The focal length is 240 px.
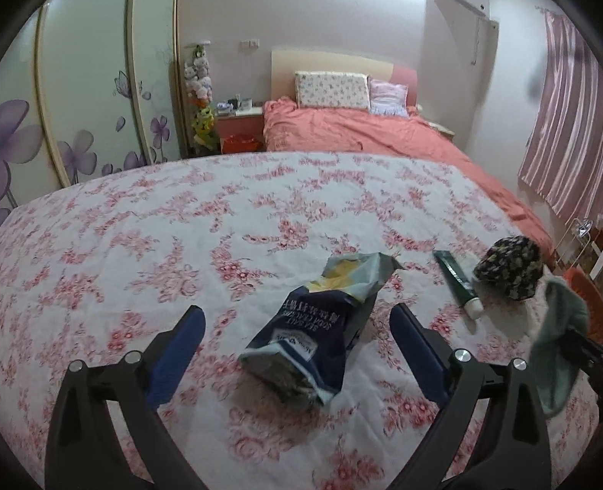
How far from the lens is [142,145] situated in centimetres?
121.1

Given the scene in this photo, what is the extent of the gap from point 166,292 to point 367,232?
0.617 ft

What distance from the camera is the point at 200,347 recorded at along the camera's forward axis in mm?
131

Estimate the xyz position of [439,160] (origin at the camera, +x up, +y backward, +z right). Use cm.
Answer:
(48.9, -113.8, 80.1)

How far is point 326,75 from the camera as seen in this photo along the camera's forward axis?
5.371 feet

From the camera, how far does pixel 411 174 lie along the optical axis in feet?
1.095

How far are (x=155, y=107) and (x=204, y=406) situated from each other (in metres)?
1.900

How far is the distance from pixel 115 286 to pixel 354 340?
0.199 metres

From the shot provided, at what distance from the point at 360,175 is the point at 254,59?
6.821 ft

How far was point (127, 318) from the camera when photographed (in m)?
0.137

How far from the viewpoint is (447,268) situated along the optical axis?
186mm

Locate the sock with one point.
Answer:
(560, 340)

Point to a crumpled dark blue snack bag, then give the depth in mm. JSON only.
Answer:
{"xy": [311, 332], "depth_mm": 116}

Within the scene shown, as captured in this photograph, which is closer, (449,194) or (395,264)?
(395,264)

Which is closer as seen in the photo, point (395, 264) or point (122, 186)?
point (395, 264)

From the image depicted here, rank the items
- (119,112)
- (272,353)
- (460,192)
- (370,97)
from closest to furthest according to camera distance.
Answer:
(272,353) → (460,192) → (119,112) → (370,97)

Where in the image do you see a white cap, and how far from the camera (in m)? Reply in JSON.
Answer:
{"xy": [474, 308], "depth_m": 0.146}

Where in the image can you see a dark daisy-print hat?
(510, 269)

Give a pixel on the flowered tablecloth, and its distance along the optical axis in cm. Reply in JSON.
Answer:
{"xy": [147, 233], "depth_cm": 20.6}

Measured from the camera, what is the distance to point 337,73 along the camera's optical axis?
1.643 m

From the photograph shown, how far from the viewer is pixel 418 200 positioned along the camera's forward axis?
10.87 inches

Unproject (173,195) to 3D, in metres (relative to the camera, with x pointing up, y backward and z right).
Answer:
(0.062, -0.258, -0.160)
